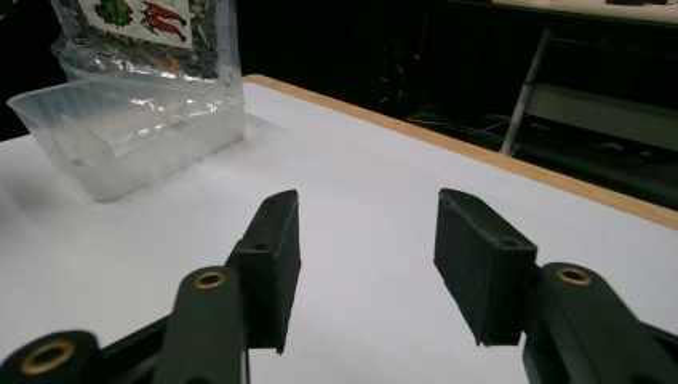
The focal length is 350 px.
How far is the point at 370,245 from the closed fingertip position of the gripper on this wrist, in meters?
0.232

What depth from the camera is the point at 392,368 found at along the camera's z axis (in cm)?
24.4

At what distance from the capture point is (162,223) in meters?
0.358

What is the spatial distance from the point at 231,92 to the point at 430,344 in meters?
0.357

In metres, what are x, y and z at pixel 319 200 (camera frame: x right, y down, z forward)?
(-0.022, 0.010, 0.393)

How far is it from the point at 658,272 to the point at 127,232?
507mm

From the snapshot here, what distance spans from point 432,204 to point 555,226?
0.422ft

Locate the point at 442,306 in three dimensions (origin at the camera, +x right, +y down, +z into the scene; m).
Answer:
(0.086, 0.095, 0.286)

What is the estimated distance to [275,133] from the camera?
516mm

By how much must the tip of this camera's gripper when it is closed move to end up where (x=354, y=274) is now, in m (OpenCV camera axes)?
(0.005, 0.067, 0.199)

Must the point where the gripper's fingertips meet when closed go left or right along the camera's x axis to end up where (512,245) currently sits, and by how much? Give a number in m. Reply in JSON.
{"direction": "right", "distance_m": 0.027}

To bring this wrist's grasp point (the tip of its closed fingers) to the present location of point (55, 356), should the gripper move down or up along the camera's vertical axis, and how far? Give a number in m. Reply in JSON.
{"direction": "down", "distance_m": 0.018}

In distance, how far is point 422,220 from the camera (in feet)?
1.215

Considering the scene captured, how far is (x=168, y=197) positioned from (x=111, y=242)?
0.076 m

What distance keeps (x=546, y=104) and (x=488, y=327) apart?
1.806 metres

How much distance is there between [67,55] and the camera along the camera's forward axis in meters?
0.396

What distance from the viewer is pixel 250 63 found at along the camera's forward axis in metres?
1.564

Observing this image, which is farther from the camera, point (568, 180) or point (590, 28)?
point (590, 28)

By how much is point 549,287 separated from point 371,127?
489mm

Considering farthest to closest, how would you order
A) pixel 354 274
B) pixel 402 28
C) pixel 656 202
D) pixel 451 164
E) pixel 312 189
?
pixel 402 28
pixel 656 202
pixel 451 164
pixel 312 189
pixel 354 274

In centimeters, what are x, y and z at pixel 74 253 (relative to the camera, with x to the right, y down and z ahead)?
(-24.6, 5.8, 32.1)

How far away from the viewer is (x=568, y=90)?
1.520 m

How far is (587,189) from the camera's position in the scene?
0.438m

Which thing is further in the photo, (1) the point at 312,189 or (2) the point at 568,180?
(2) the point at 568,180

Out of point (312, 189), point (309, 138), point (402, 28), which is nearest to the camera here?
point (312, 189)

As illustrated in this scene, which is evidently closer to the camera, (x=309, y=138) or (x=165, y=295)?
(x=165, y=295)

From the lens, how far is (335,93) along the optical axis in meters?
1.855
